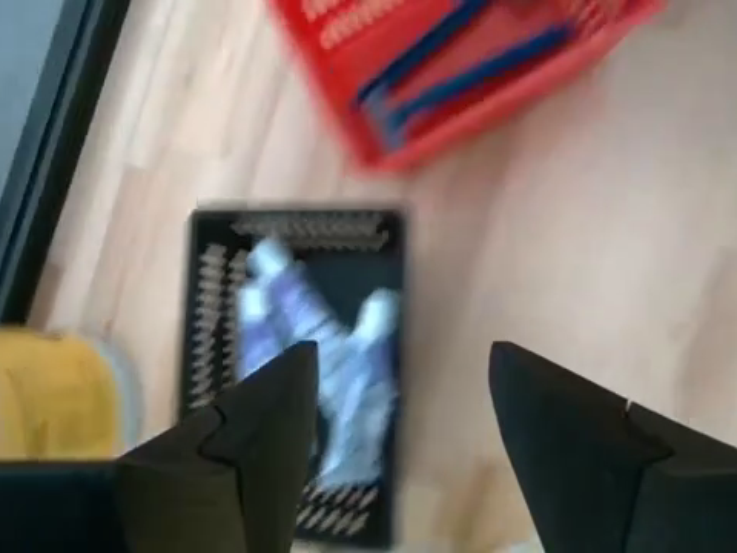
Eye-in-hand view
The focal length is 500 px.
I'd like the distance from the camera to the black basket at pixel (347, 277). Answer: 11.0 inches.
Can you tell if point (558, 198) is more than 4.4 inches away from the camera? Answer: Yes.
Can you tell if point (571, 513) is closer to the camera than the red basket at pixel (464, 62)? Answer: Yes.
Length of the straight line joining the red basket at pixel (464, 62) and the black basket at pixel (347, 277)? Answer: 5.3 inches.
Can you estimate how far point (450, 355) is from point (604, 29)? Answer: 6.5 inches.
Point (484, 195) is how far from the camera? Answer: 10.6 inches.
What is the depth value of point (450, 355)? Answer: 10.5 inches.
